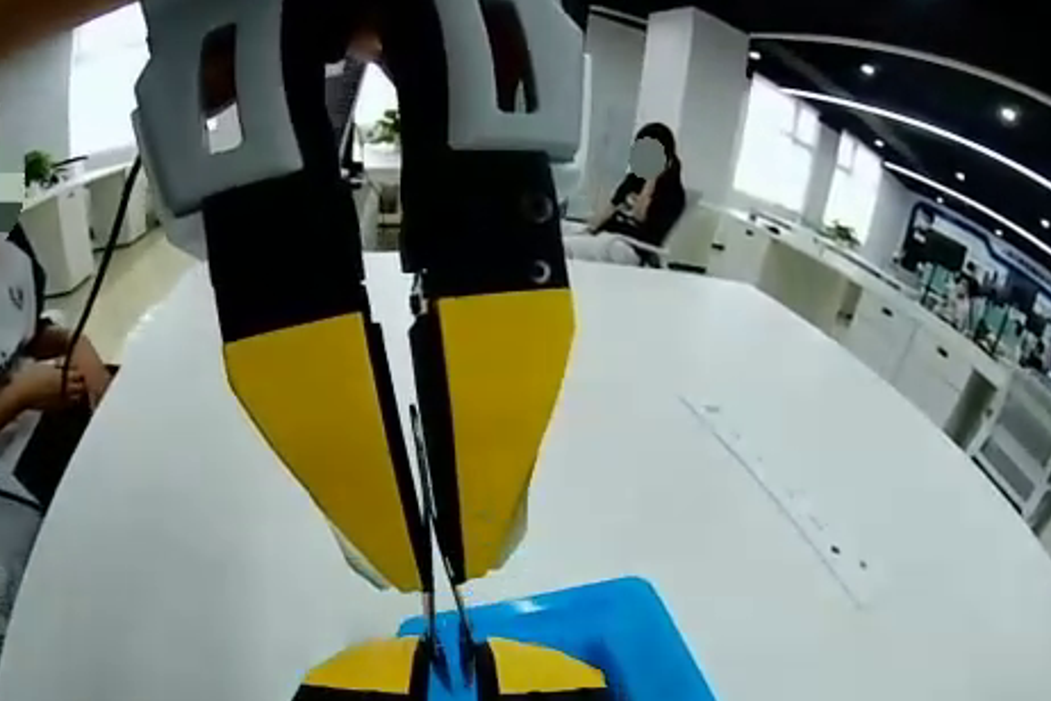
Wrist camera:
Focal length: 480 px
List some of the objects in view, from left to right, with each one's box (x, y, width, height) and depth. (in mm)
white cabinet: [84, 164, 64, 84], 2794 mm
green potted plant: [369, 107, 31, 41], 2777 mm
white cabinet: [707, 216, 64, 68], 2738 mm

